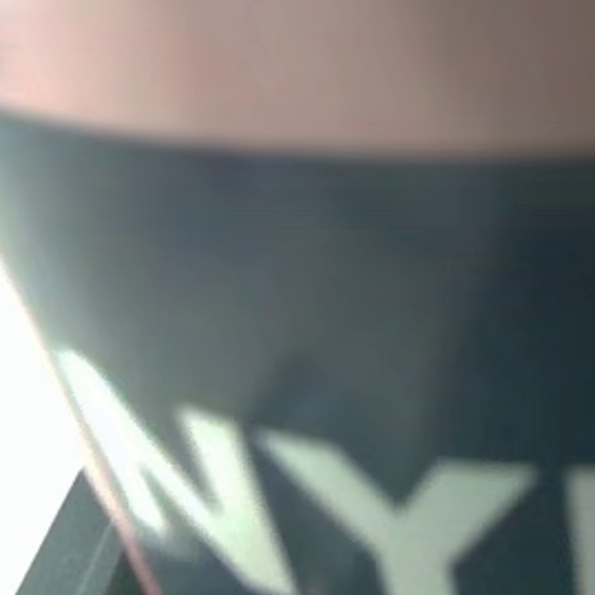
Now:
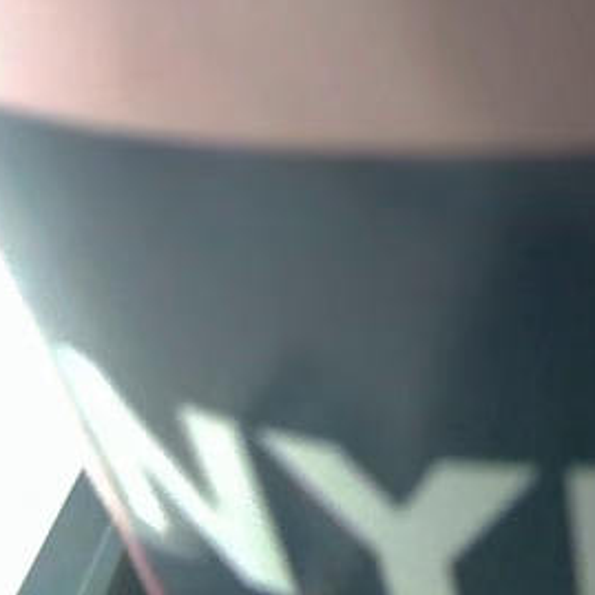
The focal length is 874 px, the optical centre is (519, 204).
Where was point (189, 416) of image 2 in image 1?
on the gripper
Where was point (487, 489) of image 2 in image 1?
moved
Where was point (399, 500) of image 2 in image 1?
moved
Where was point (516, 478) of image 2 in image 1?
moved
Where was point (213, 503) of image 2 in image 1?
on the gripper
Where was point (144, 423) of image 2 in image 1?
on the gripper
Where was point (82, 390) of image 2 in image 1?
on the gripper
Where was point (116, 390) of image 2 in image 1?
on the gripper
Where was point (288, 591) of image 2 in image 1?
on the gripper
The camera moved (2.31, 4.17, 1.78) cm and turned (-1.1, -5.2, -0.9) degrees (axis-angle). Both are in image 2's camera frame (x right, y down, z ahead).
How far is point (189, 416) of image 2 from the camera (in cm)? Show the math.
In image 1: it moves with the camera, so can't triangulate
Depth ~ 6.8 cm
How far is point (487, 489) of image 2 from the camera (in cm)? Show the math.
In image 1: it moved, so can't triangulate
Depth ~ 6.4 cm
